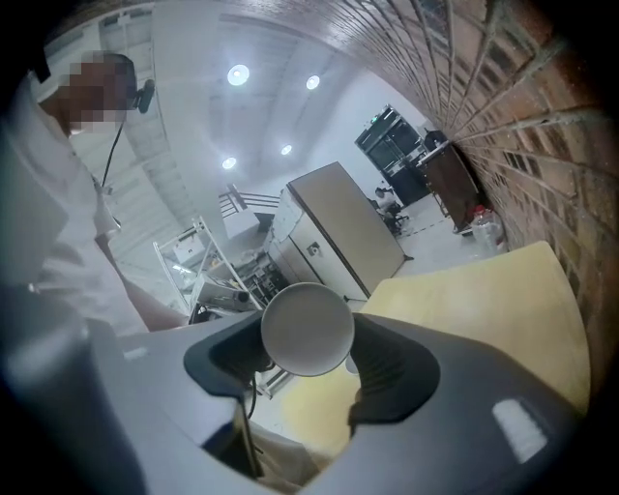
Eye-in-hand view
When the point at (x=350, y=242) and the point at (x=294, y=164) are compared by camera distance, the farther is the point at (x=294, y=164).
The point at (x=385, y=195) and the point at (x=387, y=138) are 225 cm apart.
The distance from the camera to the point at (x=385, y=195) is 378 cm.
Comparing the point at (x=387, y=138) with the point at (x=195, y=148), the object at greater depth is the point at (x=387, y=138).
